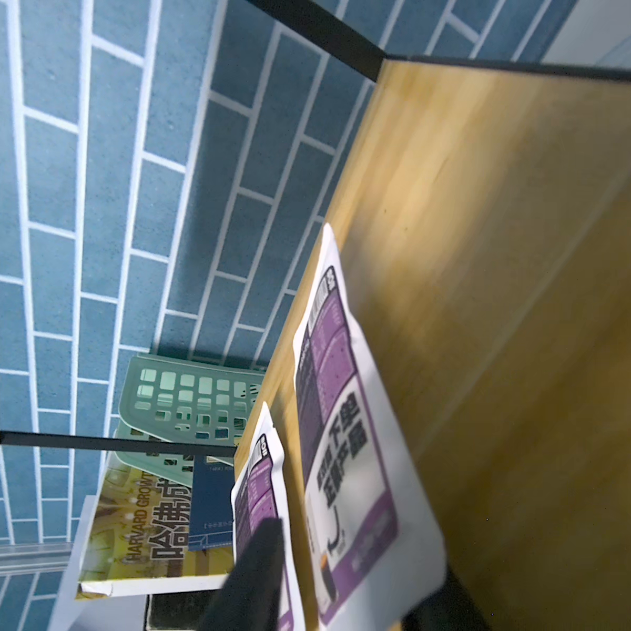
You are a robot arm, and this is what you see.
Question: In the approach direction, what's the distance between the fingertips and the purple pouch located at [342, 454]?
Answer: 1.0 centimeters.

